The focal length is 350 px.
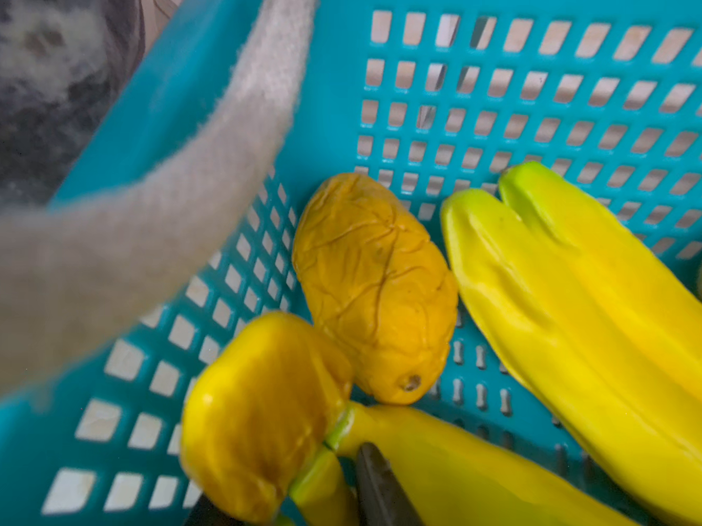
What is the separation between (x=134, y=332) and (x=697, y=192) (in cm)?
19.1

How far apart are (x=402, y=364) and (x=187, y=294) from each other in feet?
0.21

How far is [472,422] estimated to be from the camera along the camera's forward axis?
14.2 cm

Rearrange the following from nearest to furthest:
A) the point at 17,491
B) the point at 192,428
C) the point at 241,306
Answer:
the point at 17,491
the point at 192,428
the point at 241,306

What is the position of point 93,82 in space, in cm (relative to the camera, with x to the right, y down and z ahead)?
(-6.8, -4.5, 8.4)

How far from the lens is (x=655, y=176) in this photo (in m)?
0.15

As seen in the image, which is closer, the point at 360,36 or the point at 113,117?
the point at 113,117

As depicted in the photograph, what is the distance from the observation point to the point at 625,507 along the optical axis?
0.443 feet

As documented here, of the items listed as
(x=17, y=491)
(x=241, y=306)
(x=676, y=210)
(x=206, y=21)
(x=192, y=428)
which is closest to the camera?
(x=17, y=491)

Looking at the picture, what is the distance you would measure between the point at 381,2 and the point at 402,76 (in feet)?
0.08

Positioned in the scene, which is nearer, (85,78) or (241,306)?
(85,78)

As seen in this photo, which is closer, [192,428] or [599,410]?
[192,428]

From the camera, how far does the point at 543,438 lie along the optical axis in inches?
5.62

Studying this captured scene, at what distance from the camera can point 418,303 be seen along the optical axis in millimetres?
114

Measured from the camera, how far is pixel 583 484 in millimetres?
137

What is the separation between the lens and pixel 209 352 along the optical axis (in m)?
0.09

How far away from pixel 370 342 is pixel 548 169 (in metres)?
0.09

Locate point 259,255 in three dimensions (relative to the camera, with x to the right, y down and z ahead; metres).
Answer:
(-0.033, -0.003, 0.120)

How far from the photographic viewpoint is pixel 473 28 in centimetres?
11.8

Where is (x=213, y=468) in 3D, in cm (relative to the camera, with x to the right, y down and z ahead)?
(-2.7, 3.7, 6.5)

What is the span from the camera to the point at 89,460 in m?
0.06

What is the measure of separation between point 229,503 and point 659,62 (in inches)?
6.43

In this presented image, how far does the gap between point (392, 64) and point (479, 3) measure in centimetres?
2.9
